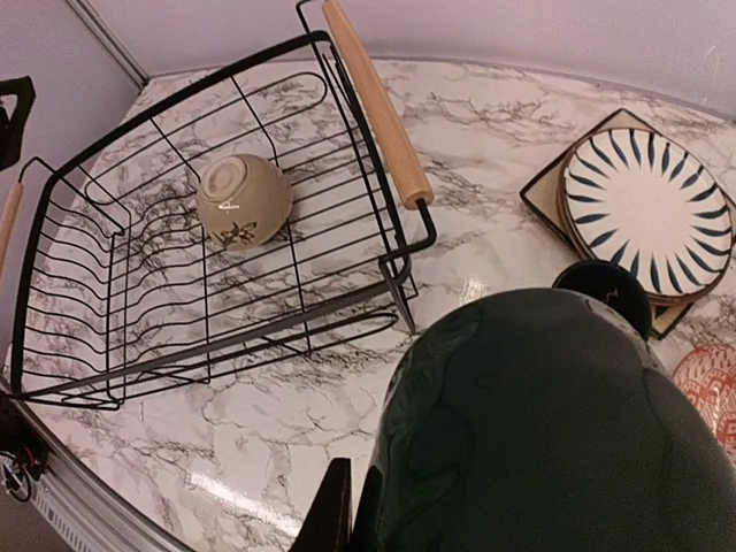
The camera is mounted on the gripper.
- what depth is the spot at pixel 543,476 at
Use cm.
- 5.2 cm
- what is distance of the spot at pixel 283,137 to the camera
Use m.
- 0.529 m
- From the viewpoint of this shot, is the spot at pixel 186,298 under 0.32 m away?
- No
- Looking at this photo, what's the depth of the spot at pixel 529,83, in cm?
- 46.4 cm
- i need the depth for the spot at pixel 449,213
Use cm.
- 41.9 cm
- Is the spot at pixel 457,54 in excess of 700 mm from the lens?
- No
